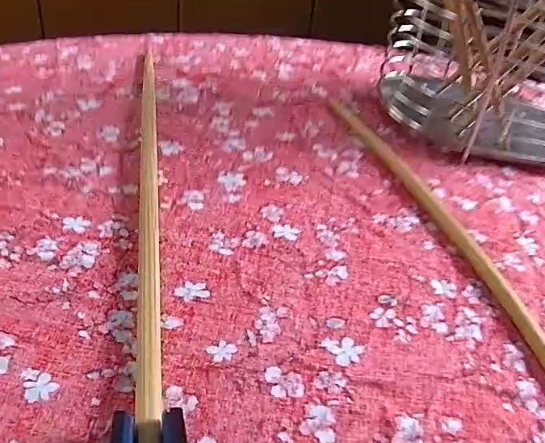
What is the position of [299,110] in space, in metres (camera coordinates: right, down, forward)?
(0.016, -0.060, 0.267)

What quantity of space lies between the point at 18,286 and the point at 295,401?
0.317 ft

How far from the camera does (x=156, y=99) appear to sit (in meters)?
0.255

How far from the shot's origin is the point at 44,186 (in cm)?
19.1

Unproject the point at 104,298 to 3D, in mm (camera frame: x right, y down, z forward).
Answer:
(-53, 24, 151)

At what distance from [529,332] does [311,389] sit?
0.301ft

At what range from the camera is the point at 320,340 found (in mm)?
154

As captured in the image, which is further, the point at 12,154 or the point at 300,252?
the point at 12,154

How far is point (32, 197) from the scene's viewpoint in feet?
0.605

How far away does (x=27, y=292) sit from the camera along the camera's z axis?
148 millimetres

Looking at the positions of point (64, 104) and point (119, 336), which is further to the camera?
point (64, 104)

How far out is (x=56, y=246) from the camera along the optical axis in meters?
0.165

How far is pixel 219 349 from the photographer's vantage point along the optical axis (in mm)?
144

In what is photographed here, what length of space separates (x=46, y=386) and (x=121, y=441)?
46mm

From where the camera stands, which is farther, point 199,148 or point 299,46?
point 299,46

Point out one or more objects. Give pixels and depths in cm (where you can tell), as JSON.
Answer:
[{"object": "wire utensil holder", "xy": [498, 43]}, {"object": "long wooden chopstick", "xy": [146, 260], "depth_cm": 15.7}]

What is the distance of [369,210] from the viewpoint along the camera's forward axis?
208 millimetres

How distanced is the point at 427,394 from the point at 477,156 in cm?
16.4
